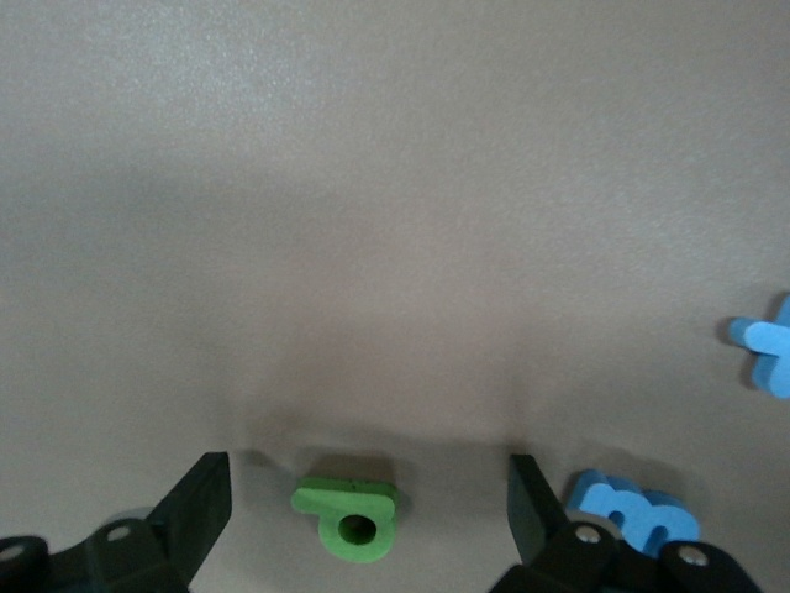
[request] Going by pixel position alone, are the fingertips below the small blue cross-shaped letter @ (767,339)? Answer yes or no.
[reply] yes
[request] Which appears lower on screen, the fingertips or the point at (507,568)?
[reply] the point at (507,568)
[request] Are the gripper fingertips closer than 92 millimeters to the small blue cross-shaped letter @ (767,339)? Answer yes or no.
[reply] no
